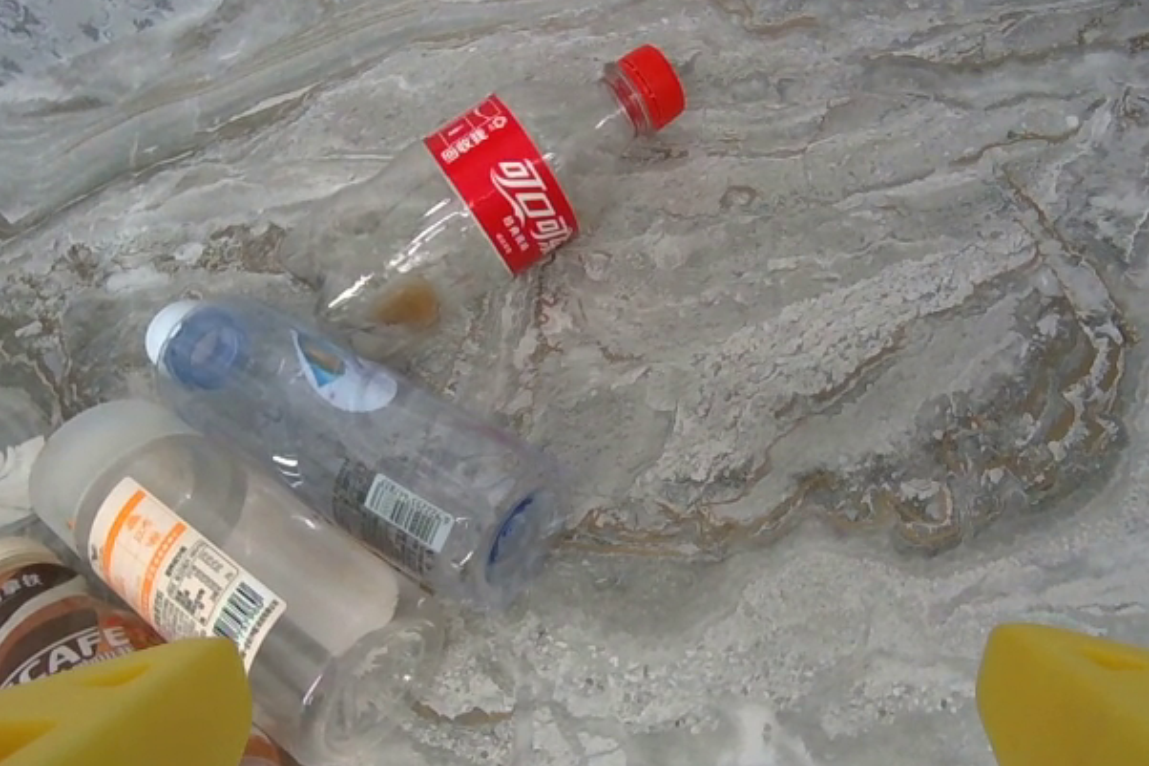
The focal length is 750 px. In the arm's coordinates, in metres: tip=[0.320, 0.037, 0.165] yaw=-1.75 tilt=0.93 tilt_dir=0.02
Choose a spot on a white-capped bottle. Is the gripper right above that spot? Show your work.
White-capped bottle: pixel (193, 535)
Going straight down, the gripper lands at: (744, 718)
Offset right in the image ~ -0.161 m
Offset up in the image ~ 0.054 m
Image right, in the arm's axes = (cos(yaw), sin(yaw)) = (cos(-1.75), sin(-1.75)) = (-0.178, -0.984)
Image up, in the arm's axes = (-sin(yaw), cos(yaw)) = (0.984, -0.178)
Move = offset right * image right + offset up * image up = -0.161 * (-0.178, -0.984) + 0.054 * (0.984, -0.178) = (0.082, 0.149) m
Target = tip + move = (0.320, 0.037) + (0.082, 0.149) = (0.402, 0.186) m
Length of the move = sqrt(0.082**2 + 0.149**2) = 0.170 m
Lined up (within 0.02 m)? 0.170 >= 0.02, so no
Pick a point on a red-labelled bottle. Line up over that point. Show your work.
Red-labelled bottle: pixel (499, 188)
Going straight down, the gripper lands at: (744, 718)
Offset right in the image ~ -0.062 m
Offset up in the image ~ 0.168 m
Image right, in the arm's axes = (cos(yaw), sin(yaw)) = (cos(-1.75), sin(-1.75)) = (-0.178, -0.984)
Image up, in the arm's axes = (-sin(yaw), cos(yaw)) = (0.984, -0.178)
Move = offset right * image right + offset up * image up = -0.062 * (-0.178, -0.984) + 0.168 * (0.984, -0.178) = (0.176, 0.031) m
Target = tip + move = (0.320, 0.037) + (0.176, 0.031) = (0.496, 0.068) m
Length of the move = sqrt(0.176**2 + 0.031**2) = 0.179 m
Lined up before the move (within 0.02 m)? 0.179 >= 0.02, so no
